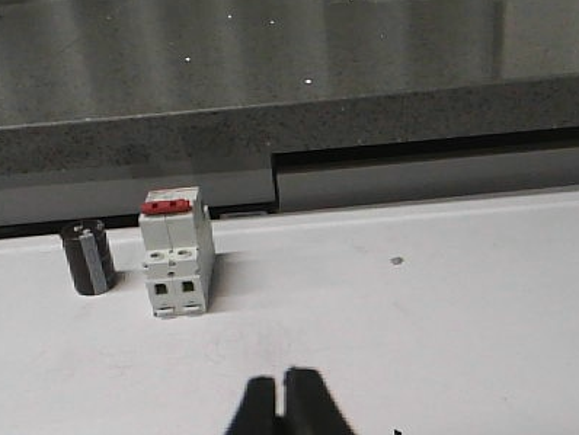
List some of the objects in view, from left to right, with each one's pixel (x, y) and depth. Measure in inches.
- small black cylinder: [85, 242]; 19.0 in
- white plastic object: [175, 224]; 17.8 in

